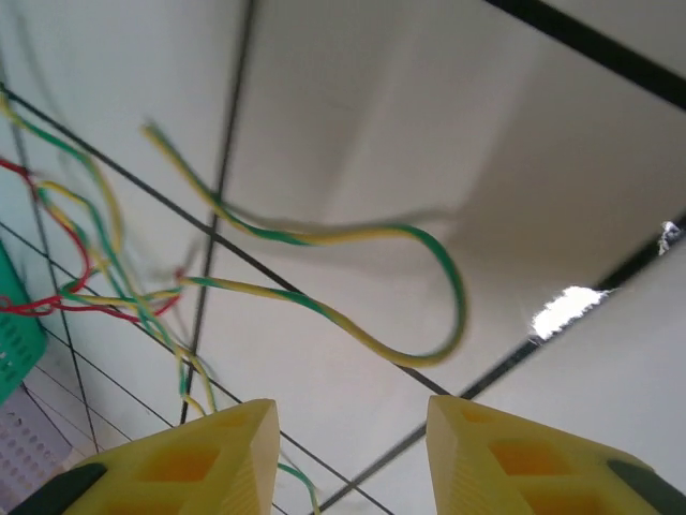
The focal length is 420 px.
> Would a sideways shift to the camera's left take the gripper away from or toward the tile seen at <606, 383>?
away from
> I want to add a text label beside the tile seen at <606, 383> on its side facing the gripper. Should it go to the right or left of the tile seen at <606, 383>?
left
